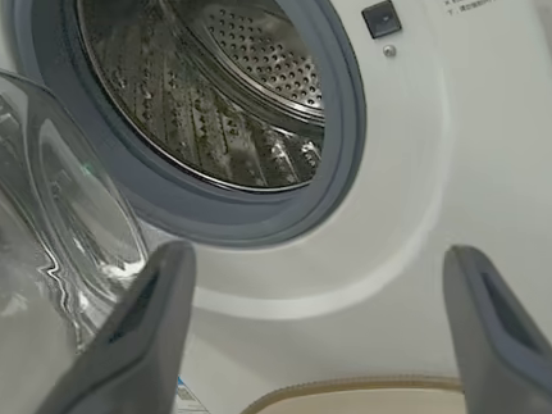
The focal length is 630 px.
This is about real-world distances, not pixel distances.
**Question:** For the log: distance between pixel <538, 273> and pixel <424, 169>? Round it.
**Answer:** 11 cm

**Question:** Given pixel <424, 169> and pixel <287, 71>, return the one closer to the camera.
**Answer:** Pixel <424, 169>

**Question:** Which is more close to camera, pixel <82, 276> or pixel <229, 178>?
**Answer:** Pixel <82, 276>

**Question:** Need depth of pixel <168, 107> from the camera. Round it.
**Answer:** 74 cm

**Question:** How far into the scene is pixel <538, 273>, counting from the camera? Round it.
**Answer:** 45 cm

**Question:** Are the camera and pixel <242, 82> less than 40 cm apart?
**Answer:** No

